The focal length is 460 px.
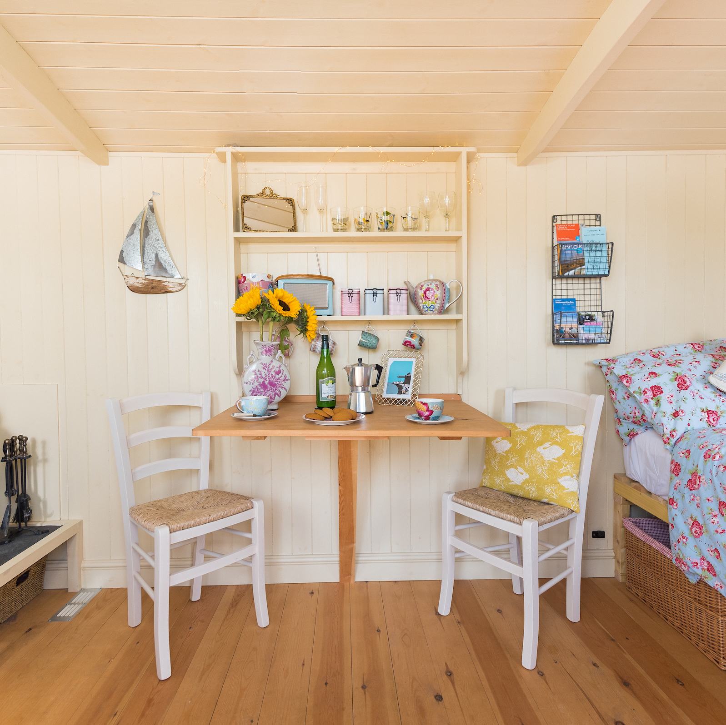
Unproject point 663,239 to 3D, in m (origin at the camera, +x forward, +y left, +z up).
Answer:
(2.33, -1.52, 0.62)

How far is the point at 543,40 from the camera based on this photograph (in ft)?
5.14

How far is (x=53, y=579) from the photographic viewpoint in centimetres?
227

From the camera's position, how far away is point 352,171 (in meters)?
2.30

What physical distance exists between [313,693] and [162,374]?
1.53 metres

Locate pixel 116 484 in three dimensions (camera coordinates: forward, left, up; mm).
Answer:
(2301, 1230, -606)

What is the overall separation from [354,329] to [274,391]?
1.77 ft

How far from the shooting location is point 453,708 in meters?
1.49

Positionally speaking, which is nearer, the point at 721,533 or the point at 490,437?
the point at 721,533

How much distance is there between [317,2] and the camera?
4.63 ft

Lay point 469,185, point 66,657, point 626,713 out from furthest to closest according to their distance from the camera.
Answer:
1. point 469,185
2. point 66,657
3. point 626,713

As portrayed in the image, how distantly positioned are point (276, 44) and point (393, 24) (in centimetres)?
40

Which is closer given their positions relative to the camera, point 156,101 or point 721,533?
point 721,533

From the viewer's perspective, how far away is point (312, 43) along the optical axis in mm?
1572

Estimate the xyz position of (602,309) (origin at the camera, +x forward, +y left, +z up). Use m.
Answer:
(2.33, -1.21, 0.27)

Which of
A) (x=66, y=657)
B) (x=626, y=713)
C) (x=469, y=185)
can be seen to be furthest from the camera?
(x=469, y=185)

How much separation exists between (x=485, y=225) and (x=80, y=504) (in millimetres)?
2454

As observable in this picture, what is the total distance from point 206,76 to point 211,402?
140cm

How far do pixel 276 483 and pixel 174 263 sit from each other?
1.21m

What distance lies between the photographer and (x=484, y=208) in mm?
2322

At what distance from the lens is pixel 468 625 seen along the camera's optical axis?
1939 mm

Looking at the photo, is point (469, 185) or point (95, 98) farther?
point (469, 185)

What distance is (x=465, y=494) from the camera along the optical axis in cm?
200
